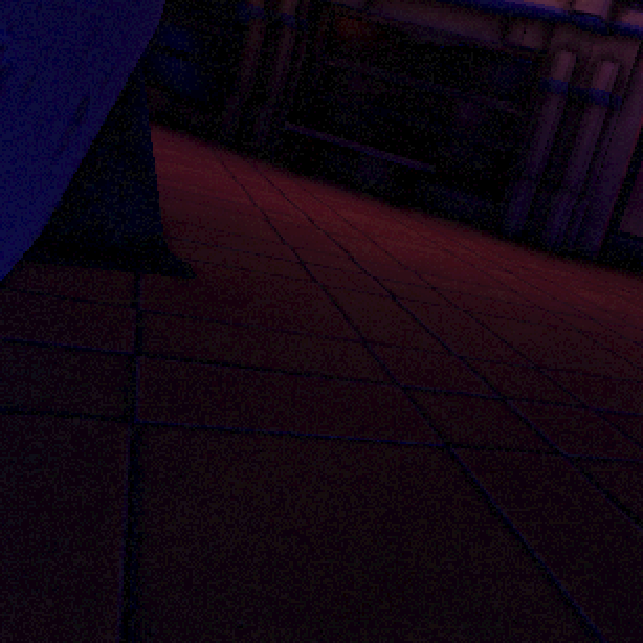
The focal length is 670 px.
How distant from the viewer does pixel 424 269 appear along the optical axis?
16.1 ft

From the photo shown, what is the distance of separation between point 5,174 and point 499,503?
53.0 inches

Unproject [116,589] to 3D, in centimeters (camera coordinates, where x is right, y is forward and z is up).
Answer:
(-32, 121, -44)

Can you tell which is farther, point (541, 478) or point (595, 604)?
point (541, 478)

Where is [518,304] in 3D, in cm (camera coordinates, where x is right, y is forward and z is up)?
(139, 448, 12)

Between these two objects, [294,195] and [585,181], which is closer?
[294,195]

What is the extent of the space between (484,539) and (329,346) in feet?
4.06

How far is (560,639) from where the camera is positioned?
1.27 meters

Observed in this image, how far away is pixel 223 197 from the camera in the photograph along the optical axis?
5.71m

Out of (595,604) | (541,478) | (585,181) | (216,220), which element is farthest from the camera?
(585,181)

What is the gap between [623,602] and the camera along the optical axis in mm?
1423

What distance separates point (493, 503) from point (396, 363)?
99 cm

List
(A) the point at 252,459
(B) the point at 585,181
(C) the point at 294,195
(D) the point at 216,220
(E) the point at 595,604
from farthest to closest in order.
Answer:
(B) the point at 585,181 > (C) the point at 294,195 > (D) the point at 216,220 > (A) the point at 252,459 > (E) the point at 595,604

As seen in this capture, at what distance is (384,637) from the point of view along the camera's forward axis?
1.20 meters

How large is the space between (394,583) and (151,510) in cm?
51

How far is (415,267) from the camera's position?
4889mm

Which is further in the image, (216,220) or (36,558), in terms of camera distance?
(216,220)

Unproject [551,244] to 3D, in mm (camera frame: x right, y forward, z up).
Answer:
(3187, 8727, 1065)

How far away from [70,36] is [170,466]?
90cm

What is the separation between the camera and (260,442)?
1.80 m

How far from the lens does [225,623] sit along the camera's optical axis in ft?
3.85

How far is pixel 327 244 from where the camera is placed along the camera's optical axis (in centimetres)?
488

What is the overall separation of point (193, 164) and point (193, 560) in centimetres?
660
